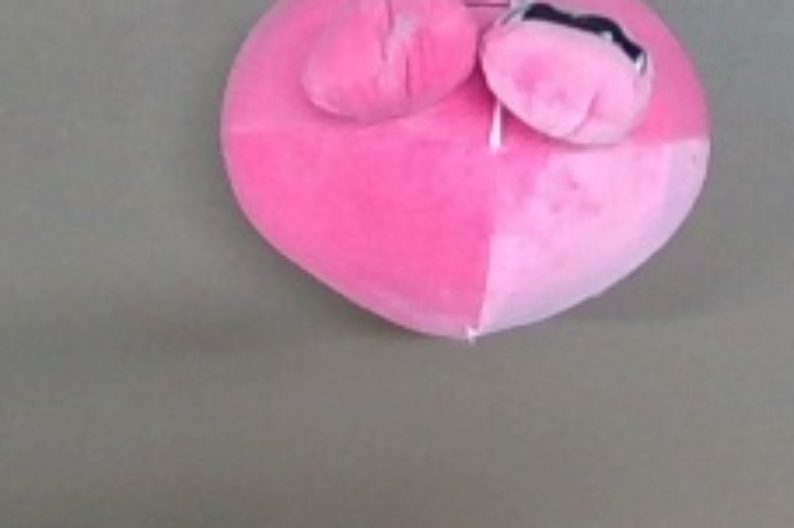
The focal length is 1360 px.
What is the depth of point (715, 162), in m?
0.60
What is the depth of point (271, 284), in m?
0.61
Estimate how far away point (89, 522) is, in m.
0.64
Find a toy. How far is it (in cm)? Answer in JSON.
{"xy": [473, 138], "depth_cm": 44.5}
